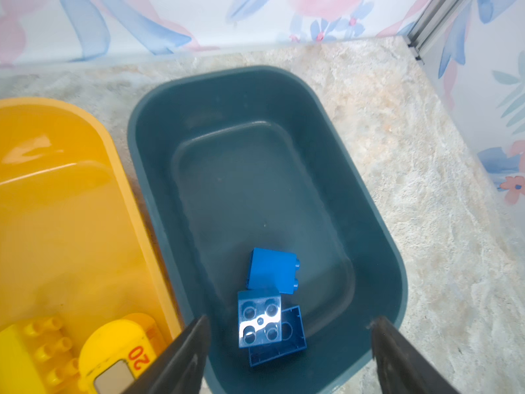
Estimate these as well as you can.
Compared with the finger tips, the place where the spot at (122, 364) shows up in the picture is lower.
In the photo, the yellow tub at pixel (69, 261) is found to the left of the gripper.
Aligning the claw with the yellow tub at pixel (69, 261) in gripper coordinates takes 179 mm to the left and 34 mm down.
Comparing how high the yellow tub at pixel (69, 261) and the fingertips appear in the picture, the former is higher.
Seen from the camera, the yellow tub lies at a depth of 180 mm.
